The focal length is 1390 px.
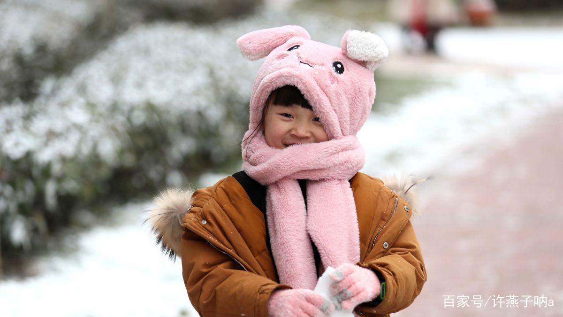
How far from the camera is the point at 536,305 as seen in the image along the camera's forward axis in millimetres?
7977

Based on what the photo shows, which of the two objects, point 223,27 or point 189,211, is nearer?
point 189,211

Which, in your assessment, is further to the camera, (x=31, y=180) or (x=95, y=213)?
(x=95, y=213)

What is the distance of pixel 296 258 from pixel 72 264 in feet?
15.6

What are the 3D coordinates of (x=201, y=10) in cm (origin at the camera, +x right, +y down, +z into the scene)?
(-118, -216, 2025)

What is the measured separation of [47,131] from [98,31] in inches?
282

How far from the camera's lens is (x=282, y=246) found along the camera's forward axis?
3.77 m

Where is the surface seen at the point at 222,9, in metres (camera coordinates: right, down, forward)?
(-0.87, -2.21, 20.48)

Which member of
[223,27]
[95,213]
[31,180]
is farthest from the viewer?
[223,27]

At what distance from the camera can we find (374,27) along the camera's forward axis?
90.9ft

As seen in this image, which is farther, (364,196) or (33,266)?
(33,266)

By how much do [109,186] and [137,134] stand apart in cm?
55

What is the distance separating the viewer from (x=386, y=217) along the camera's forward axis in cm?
392

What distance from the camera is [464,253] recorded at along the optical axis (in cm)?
944

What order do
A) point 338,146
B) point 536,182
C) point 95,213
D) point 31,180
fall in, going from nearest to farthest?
point 338,146
point 31,180
point 95,213
point 536,182

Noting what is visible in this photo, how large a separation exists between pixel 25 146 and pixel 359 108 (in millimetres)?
4418

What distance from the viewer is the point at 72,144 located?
28.0ft

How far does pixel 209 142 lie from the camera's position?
11602 mm

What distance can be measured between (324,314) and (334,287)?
0.24ft

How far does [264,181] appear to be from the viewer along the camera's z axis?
393 cm

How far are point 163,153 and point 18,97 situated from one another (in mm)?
1501

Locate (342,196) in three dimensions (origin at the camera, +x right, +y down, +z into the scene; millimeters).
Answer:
(171, 106, 3898)

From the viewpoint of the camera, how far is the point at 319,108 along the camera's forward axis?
3.81m
